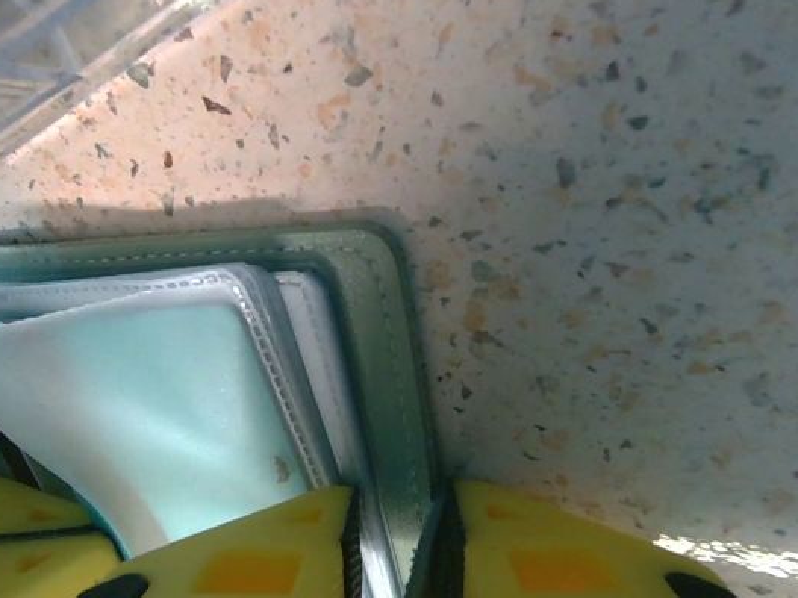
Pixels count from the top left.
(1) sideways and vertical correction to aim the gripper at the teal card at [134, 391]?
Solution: 42 millimeters to the left, 17 millimeters up
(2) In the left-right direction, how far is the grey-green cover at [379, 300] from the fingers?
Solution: 3 millimeters to the left
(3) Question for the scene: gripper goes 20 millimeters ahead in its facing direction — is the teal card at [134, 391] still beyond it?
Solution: no
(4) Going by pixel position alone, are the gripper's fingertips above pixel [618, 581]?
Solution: yes
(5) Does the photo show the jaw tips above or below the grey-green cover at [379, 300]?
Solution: below
